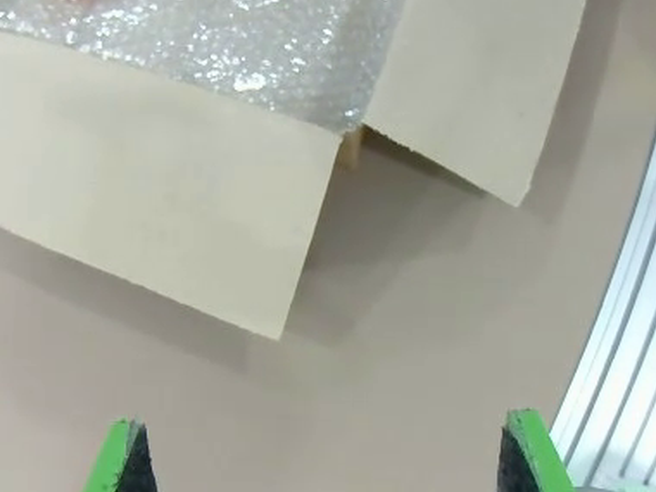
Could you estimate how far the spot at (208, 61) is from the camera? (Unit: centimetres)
40.5 centimetres

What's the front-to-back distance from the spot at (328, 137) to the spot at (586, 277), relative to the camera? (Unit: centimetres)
9.0 centimetres

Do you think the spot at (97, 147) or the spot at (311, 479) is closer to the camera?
The spot at (97, 147)

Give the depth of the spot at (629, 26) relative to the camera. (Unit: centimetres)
39.7 centimetres

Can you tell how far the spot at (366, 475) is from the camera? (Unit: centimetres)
40.0 centimetres

